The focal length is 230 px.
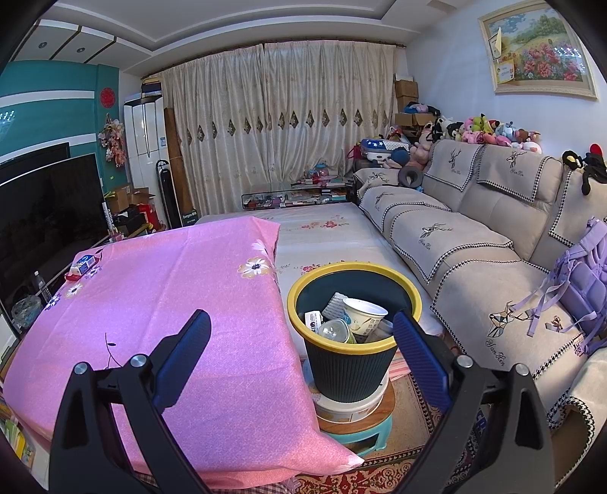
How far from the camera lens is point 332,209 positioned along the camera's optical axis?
2.388m

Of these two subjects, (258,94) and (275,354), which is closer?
(275,354)

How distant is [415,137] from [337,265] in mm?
2377

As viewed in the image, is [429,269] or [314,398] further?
[429,269]

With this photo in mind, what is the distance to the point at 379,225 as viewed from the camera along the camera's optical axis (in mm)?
1644

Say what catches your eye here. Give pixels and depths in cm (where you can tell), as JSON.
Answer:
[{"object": "beige sofa", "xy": [474, 243], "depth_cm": 87.5}, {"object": "purple backpack", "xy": [584, 277]}, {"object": "patterned rug", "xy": [379, 475]}, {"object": "paper cup", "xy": [364, 314], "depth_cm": 40.6}]

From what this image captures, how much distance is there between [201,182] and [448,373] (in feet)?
10.469

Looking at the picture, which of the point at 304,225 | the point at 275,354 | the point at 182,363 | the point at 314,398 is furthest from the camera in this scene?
the point at 304,225

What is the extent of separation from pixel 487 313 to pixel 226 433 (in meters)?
0.794

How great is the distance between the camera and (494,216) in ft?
3.385

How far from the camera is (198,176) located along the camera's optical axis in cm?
275.6

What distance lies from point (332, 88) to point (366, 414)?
302.3 centimetres

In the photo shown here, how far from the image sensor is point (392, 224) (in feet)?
4.655

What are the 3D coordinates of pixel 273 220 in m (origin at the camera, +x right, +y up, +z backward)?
(-0.271, 0.269, -2.236)

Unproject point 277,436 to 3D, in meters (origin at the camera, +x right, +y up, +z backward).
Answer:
(-0.021, -0.164, -0.155)

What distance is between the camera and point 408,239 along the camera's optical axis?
47.26 inches

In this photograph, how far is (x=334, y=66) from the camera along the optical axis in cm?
219.5

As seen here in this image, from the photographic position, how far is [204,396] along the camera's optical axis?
0.190m
